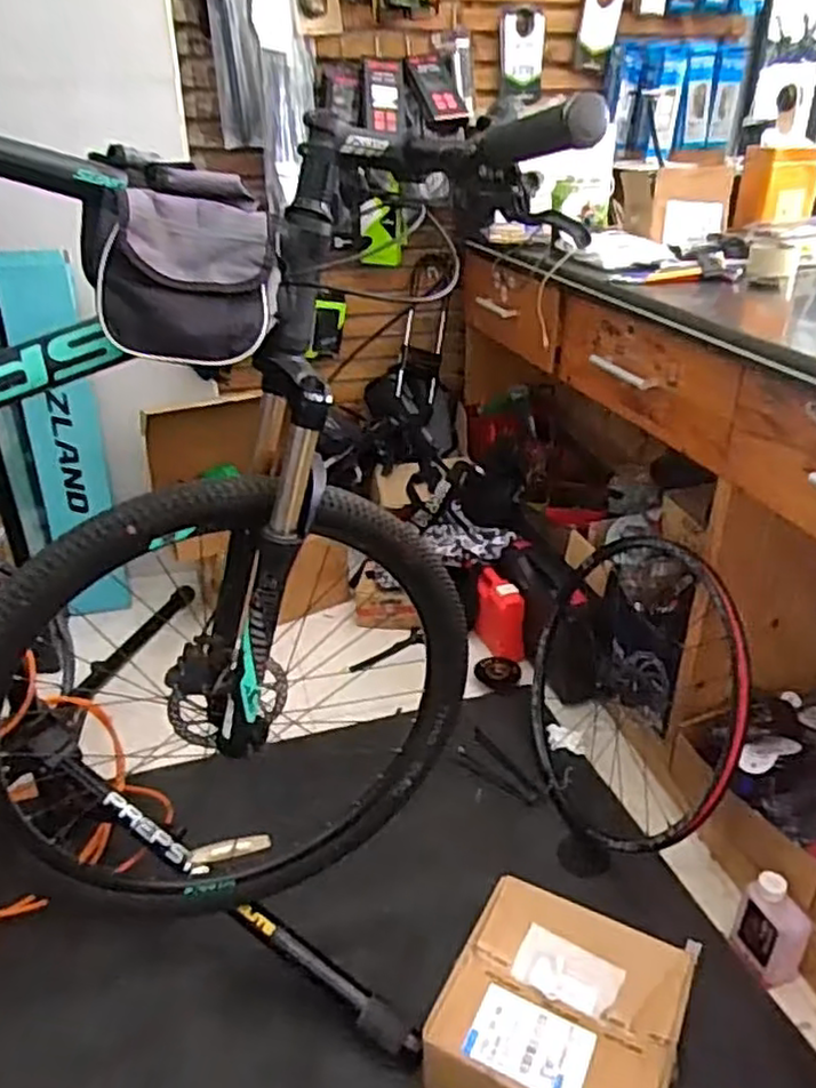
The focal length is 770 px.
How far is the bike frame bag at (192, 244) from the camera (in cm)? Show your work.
Endpoints: (179, 163), (179, 364)
True size ≈ 18.7 cm
Size in pixels = 364 - 163 = 201 px
Depth = focal length * true size / size in pixels = 770 * 18.7 / 201 = 71.6 cm
